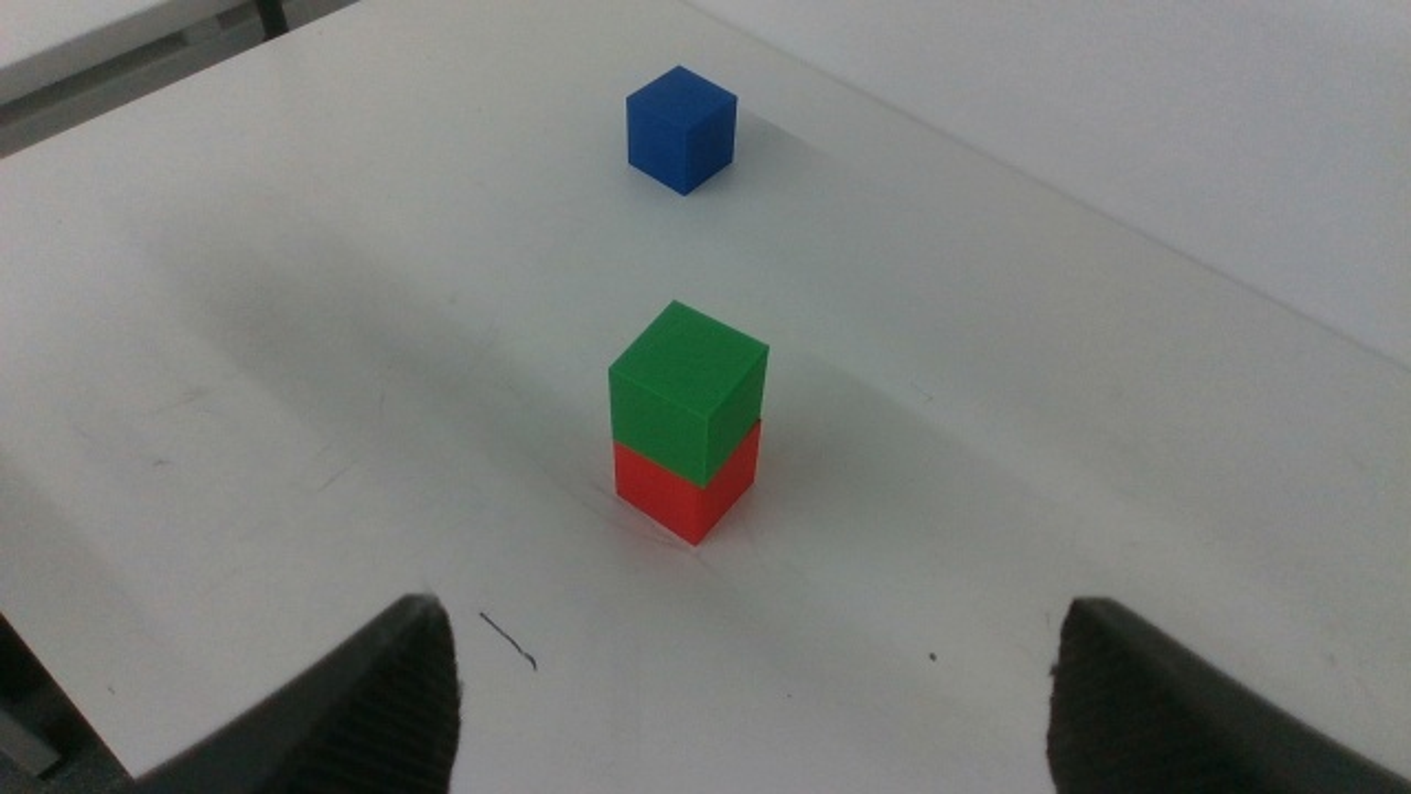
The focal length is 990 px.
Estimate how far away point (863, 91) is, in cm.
74.1
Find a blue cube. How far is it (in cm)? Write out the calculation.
Location: (684, 106)
Opposite edges: (626, 100), (731, 157)
Size in pixels = sqrt((731 - 626)^2 + (157 - 100)^2) = 119 px
Real size: about 7.9 cm
Depth = focal length * real size / size in pixels = 990 * 7.9 / 119 = 65.7 cm
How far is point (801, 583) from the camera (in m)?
0.469
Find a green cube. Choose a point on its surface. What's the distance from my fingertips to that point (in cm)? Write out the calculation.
Where the fingertips would meet: pixel (752, 671), depth: about 11.9 cm
Green cube: pixel (688, 373), depth: about 41.4 cm
Forward = object depth - fingertip depth = 41.4 - 11.9 = 29.5 cm
Right of the fingertips: about -0.8 cm
Down from the fingertips: about -4.4 cm
Total distance = sqrt(forward^2 + right^2 + down^2) = sqrt(29.5^2 + (-0.8)^2 + (-4.4)^2) = 29.8 cm
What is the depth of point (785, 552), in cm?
48.0
